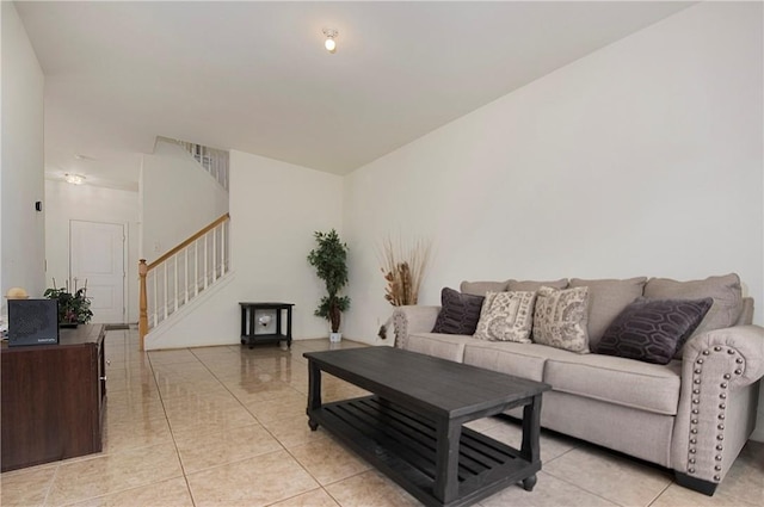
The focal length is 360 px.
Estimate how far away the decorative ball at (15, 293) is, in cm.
192.8
